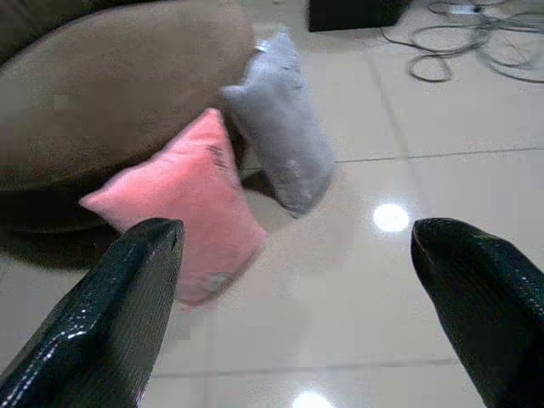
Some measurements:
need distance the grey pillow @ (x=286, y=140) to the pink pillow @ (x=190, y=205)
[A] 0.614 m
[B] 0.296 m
B
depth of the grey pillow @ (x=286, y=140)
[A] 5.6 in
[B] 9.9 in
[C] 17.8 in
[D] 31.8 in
D
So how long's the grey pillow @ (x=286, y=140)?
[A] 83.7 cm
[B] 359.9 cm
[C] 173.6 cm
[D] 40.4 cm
D
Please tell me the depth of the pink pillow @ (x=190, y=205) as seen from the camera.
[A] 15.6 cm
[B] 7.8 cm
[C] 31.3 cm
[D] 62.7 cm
D
